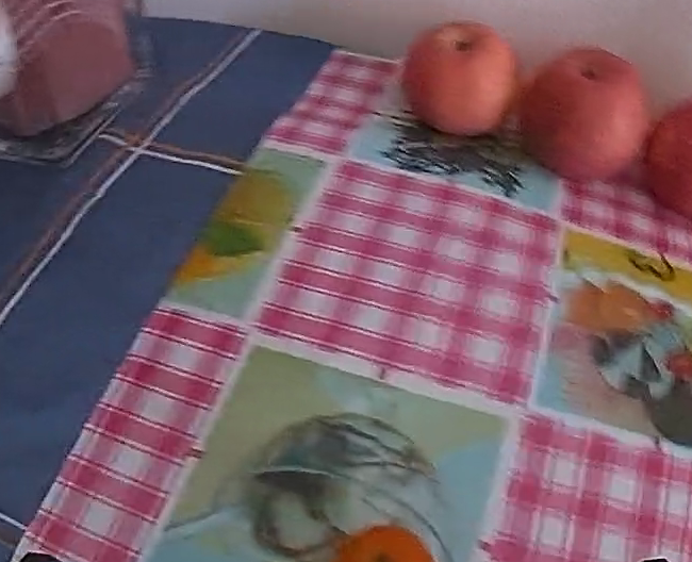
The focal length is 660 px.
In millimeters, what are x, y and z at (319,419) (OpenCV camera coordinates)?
(-11, 57, 263)

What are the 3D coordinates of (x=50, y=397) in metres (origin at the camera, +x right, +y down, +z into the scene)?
(-0.131, 0.049, 0.265)

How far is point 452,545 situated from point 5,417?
19.8 centimetres

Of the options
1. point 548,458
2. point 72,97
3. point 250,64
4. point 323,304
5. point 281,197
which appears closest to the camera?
point 548,458

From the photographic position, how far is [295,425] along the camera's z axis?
26.1cm

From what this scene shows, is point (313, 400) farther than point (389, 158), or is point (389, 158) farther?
point (389, 158)

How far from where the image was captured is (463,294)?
304 millimetres

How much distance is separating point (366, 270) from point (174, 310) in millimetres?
93

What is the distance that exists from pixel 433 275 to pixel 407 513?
0.119 metres

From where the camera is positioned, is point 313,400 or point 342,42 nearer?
point 313,400

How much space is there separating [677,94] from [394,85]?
197 millimetres

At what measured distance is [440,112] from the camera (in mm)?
377

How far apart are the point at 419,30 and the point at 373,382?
0.932 ft

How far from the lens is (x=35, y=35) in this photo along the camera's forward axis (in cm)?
26.6

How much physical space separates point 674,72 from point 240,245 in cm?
31.1

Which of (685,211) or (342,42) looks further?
(342,42)

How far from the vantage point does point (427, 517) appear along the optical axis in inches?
9.28

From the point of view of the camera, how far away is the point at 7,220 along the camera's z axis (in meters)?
0.340

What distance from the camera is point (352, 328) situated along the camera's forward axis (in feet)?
0.954

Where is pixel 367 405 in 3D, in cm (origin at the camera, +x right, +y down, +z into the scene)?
(0.9, 5.1, 26.7)

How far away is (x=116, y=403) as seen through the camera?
0.265 metres

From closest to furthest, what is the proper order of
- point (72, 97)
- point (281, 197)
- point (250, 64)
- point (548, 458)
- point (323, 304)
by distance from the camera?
point (548, 458), point (323, 304), point (281, 197), point (72, 97), point (250, 64)

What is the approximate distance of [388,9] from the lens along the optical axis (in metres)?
0.441
